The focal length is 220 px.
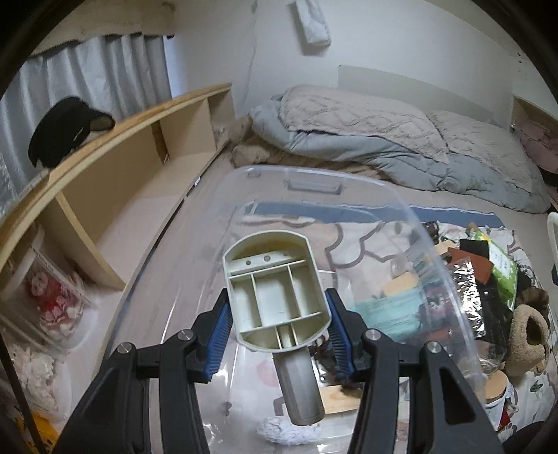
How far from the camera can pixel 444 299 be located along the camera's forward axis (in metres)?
0.162

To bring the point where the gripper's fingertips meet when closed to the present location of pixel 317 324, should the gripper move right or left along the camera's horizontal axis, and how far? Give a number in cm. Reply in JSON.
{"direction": "right", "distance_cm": 2.1}

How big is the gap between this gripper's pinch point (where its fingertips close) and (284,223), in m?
0.377

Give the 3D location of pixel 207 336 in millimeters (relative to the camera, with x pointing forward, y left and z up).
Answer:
(77, 28, -39)

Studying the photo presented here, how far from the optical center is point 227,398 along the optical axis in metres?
0.245

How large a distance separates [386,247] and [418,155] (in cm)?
46.5

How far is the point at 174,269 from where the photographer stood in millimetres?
440

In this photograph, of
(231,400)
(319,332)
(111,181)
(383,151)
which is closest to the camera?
(319,332)

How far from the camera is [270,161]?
2.377ft

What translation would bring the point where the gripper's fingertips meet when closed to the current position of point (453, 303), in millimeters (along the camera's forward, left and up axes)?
(18, -172, -27)

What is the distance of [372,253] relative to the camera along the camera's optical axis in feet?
1.473

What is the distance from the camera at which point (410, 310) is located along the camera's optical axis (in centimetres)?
30.3

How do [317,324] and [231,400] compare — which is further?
[231,400]

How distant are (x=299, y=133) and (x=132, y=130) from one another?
1.717 feet

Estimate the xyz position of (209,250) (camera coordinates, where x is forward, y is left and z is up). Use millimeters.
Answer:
(474, 154, -25)

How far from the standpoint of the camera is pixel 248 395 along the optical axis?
252mm

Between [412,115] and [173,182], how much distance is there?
0.955m

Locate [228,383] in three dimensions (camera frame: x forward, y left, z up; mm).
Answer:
(263, 72, -215)

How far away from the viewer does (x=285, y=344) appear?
0.099m

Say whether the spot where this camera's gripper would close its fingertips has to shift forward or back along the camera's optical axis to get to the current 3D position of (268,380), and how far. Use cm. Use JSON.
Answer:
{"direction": "forward", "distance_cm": 14.1}

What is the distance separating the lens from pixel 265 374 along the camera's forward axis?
10.98 inches

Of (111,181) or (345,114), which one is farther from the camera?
(345,114)

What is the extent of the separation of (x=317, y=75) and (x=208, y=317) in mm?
1165

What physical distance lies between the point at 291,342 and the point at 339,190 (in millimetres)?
286

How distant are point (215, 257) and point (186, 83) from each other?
1.072 meters

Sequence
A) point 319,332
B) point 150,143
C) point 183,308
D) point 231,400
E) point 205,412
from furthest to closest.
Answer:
point 150,143 > point 183,308 > point 231,400 > point 205,412 > point 319,332
